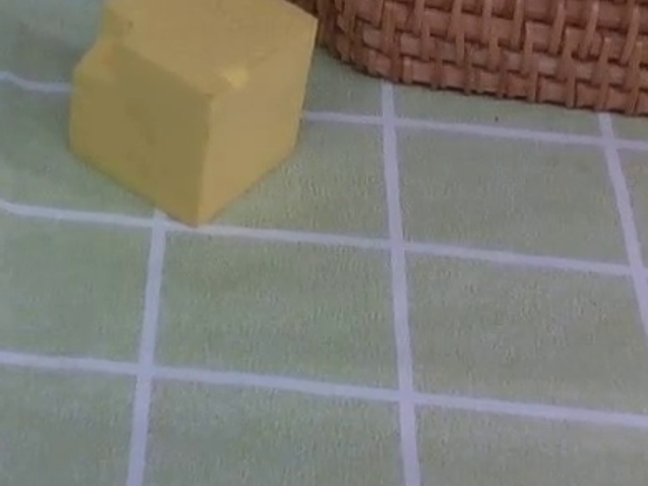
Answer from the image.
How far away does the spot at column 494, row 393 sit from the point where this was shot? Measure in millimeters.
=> 285 millimeters, roughly.
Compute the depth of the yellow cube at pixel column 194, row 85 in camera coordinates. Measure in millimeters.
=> The yellow cube at pixel column 194, row 85 sits about 279 millimeters away.
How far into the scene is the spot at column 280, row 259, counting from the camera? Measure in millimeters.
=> It's 300 millimeters away.
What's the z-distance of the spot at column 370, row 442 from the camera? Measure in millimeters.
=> Around 271 millimeters.
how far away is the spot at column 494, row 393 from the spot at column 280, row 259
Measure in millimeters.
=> Approximately 49 millimeters.
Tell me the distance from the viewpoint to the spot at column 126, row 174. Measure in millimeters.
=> It's roughly 304 millimeters from the lens.
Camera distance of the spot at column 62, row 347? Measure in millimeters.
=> Maybe 274 millimeters.
